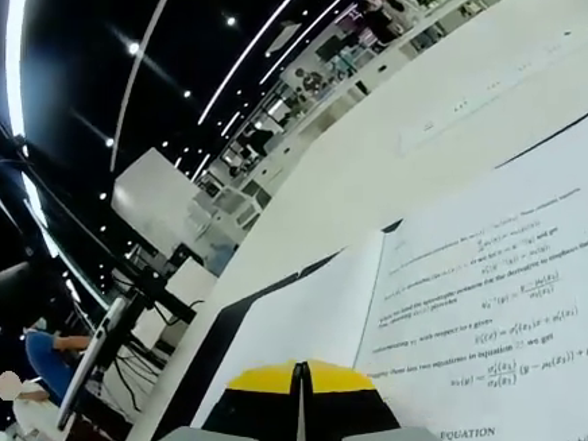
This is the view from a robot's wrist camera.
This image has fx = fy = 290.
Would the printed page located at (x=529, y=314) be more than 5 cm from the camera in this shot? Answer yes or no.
Yes
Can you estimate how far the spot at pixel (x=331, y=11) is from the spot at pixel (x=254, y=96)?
Measured in 3D, the distance from the spot at pixel (x=254, y=96) to the spot at pixel (x=331, y=11) is 269.5 cm.
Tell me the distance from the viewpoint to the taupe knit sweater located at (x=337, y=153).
The camera can't see the taupe knit sweater from here.
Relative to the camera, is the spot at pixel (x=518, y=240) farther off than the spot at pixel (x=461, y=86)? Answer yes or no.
No
